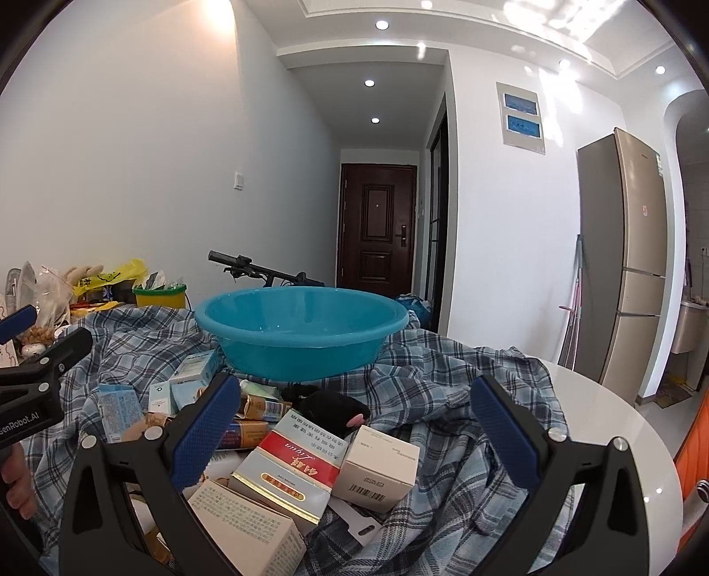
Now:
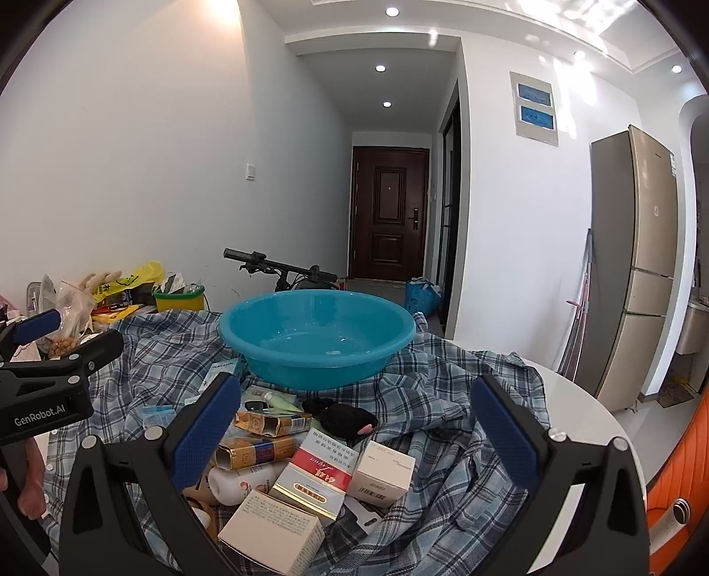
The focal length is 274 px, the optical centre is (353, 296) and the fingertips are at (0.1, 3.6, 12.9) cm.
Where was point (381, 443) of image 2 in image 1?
[376, 430]
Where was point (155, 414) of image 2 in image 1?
[112, 393]
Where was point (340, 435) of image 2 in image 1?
[326, 426]
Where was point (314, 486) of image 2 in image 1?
[289, 478]
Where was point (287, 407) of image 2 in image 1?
[264, 395]
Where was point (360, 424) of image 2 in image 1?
[350, 413]
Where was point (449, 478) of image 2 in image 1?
[463, 470]
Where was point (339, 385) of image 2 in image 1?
[325, 375]
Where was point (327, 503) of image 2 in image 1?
[306, 501]
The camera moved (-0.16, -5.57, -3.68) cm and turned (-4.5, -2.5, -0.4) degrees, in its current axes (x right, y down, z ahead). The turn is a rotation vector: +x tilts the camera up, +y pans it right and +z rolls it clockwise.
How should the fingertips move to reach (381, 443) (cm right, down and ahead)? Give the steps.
In image 1: (376, 430)
Lens distortion: too large to triangulate
Estimated depth ≈ 28.8 cm
Right of the camera ≈ 3.4 cm
Down from the camera ≈ 17.3 cm
Offset = (right, down, depth) − fingertips = (3.4, 17.3, 28.8) − (0.1, 3.6, 12.9) = (3.3, 13.7, 15.9) cm
Between the fingers? no
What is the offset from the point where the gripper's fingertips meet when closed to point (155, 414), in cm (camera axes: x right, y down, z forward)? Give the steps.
In image 1: (112, 393)
Lens distortion: too large to triangulate
Estimated depth ≈ 22.6 cm
Right of the camera ≈ -22.3 cm
Down from the camera ≈ 13.3 cm
Offset = (right, down, depth) − fingertips = (-22.3, 13.3, 22.6) − (0.1, 3.6, 12.9) = (-22.4, 9.7, 9.7) cm
Between the fingers? no
